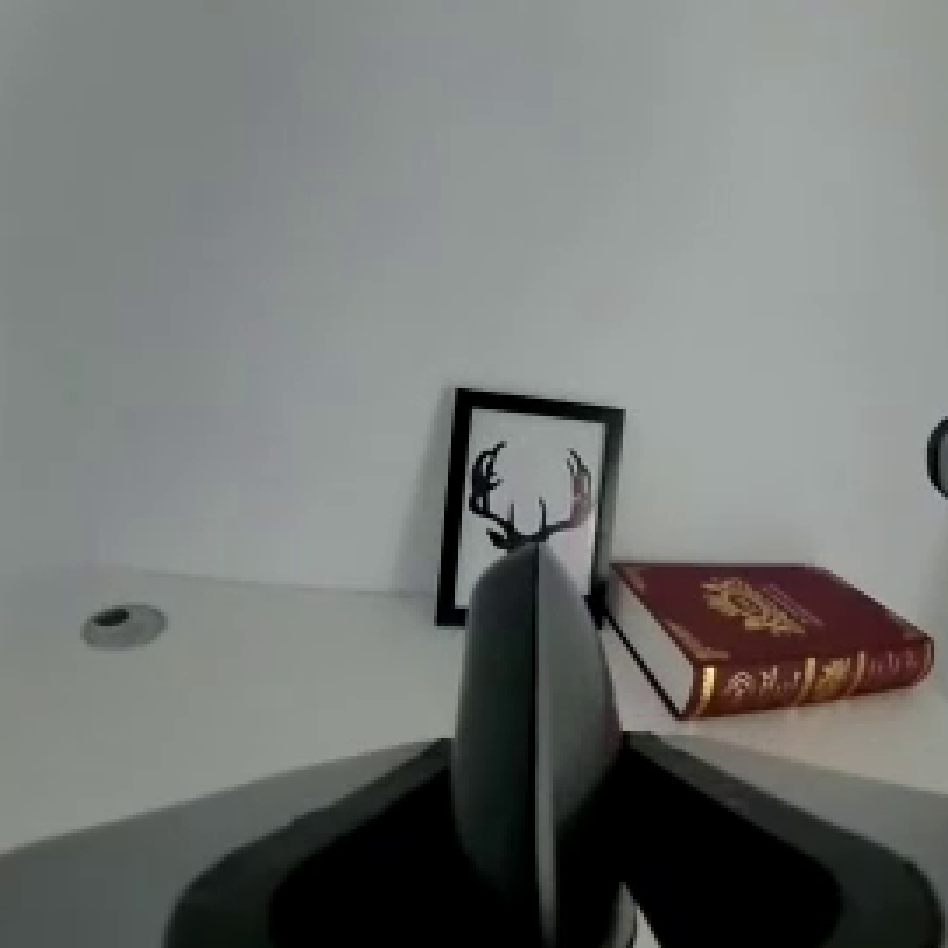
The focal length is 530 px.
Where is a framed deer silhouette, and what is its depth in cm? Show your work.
Location: (529, 463)
Edge pixels: (444, 505), (612, 521)
Span in pixels = √((612 - 444)² + (521 - 505)²) = 169 px
Physical span ≈ 14.9 cm
Depth = focal length · physical span / span in pixels = 530 · 14.9 / 169 = 46.7 cm
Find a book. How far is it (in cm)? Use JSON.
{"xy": [722, 638], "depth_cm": 38.1}
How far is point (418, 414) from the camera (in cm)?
44.2
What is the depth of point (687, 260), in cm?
44.8
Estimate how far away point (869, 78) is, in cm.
42.3
